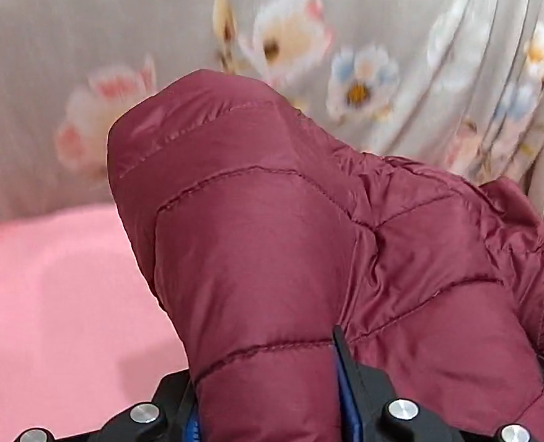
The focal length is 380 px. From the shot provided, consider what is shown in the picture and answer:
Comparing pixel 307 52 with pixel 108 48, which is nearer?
pixel 108 48

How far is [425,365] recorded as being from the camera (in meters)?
0.114

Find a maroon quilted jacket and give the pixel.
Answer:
[310,272]

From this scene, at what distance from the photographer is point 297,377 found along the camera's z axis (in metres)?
0.088

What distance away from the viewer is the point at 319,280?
11.4cm

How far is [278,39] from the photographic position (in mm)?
585

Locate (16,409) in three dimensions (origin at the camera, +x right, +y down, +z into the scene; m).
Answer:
(-0.293, 0.211, 0.323)

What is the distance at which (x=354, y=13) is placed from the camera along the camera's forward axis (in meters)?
0.599

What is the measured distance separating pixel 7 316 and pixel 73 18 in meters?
0.428

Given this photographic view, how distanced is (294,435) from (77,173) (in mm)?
622

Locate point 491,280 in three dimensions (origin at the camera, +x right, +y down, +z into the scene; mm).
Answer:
(98, 26, 148)

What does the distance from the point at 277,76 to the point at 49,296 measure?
1.674ft

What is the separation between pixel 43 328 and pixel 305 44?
603mm

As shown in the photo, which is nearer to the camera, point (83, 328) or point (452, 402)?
point (452, 402)

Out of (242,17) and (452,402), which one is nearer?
(452,402)

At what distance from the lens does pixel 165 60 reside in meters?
0.528

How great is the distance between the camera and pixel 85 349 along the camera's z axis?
422 millimetres

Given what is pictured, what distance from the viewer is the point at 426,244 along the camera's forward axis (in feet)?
0.496
